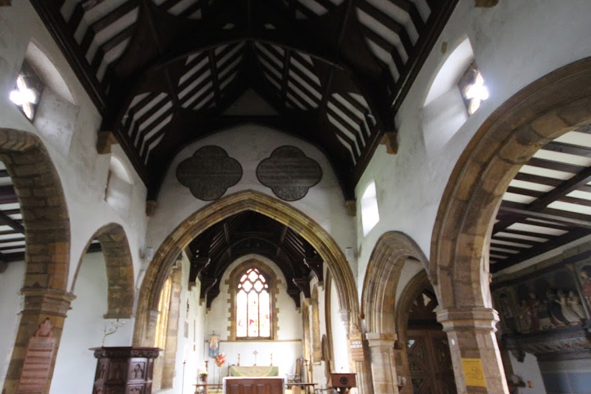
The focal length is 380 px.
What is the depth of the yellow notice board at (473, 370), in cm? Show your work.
Edges: (471, 358), (476, 386)
Real size ≈ 28.5 cm
Size in pixels = √((476 − 471)² + (386 − 358)²) = 28 px
Distance from the camera = focal length × real size ÷ size in pixels = 380 × 28.5 ÷ 28 = 386.8 cm
